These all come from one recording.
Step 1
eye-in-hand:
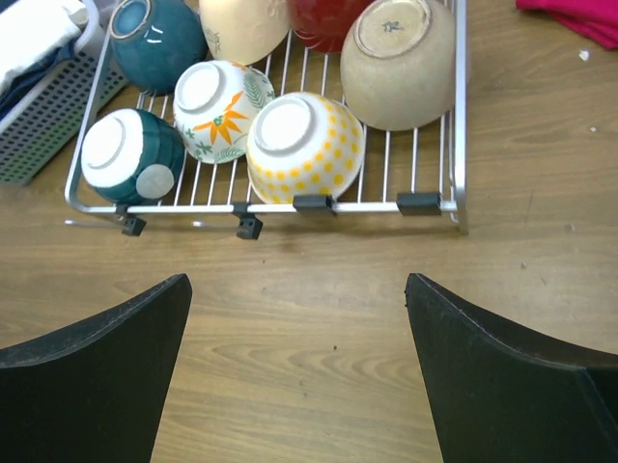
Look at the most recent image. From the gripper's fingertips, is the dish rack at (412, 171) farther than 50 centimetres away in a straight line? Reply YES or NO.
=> NO
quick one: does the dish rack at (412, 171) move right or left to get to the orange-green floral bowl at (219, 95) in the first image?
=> left
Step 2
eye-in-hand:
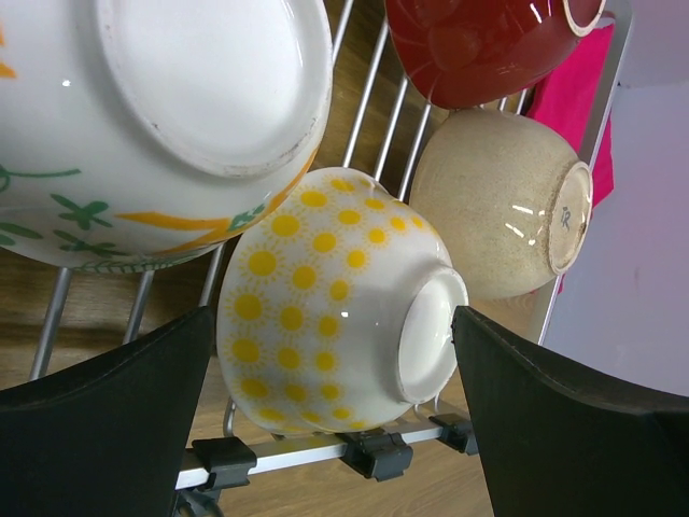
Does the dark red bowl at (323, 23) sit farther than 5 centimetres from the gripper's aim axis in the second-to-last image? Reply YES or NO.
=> NO
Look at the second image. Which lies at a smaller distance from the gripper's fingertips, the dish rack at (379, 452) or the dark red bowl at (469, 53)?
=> the dish rack
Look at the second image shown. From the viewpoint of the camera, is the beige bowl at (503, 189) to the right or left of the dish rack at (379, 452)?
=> right
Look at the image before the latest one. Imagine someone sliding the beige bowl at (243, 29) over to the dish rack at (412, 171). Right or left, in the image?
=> right
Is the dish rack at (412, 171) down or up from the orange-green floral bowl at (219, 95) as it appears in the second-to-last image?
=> down
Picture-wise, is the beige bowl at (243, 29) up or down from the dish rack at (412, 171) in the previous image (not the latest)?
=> up
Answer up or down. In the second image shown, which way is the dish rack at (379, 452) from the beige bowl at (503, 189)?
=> down
